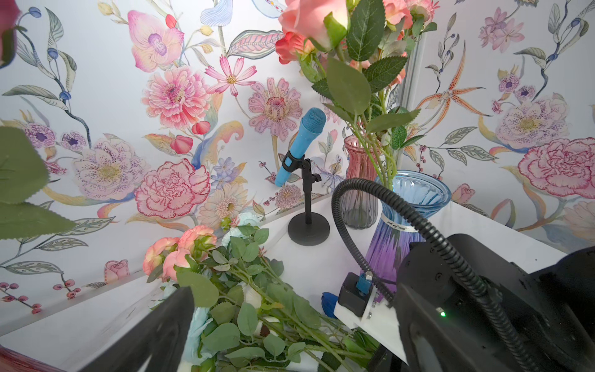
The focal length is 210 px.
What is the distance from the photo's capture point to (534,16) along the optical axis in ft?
1.489

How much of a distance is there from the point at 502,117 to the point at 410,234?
49.2 cm

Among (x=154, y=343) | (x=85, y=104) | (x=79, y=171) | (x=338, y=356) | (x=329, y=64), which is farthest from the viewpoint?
(x=79, y=171)

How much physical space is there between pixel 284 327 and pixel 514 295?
0.977 feet

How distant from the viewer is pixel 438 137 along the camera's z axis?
0.690m

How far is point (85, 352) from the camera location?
34.9 centimetres

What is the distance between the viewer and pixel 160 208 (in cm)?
47.7

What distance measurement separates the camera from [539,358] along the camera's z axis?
0.141m

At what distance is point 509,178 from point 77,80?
97.0 cm

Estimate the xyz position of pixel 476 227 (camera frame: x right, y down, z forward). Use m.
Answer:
(0.471, 0.111, 0.538)

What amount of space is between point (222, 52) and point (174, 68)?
0.097 m

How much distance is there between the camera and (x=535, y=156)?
0.506 metres

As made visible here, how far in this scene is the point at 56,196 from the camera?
1.249ft

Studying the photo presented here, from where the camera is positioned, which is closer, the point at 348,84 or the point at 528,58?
the point at 348,84

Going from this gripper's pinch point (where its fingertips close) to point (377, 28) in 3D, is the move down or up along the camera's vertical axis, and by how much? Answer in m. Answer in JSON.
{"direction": "up", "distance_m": 0.186}

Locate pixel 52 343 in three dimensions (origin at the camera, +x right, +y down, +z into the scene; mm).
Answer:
(-422, 265, 362)

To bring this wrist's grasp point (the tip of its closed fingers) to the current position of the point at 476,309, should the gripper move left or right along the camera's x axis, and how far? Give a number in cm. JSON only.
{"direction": "right", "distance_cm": 12.4}

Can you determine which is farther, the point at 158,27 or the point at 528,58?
the point at 528,58

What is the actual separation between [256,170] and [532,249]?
668 mm

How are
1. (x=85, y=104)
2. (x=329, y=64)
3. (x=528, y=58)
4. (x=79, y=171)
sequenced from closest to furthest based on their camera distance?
(x=329, y=64), (x=85, y=104), (x=79, y=171), (x=528, y=58)

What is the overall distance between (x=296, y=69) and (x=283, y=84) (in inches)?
1.89

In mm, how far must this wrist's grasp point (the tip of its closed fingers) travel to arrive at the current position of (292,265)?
394

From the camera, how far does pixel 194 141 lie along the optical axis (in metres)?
0.462

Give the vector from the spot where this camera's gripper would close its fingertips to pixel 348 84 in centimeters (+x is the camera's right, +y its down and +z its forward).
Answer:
(5.1, -13.7, 10.3)

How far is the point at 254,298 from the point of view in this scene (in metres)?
0.342

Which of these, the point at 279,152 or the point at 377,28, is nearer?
the point at 377,28

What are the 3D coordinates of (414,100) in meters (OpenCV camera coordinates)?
(0.417, -0.262, 0.724)
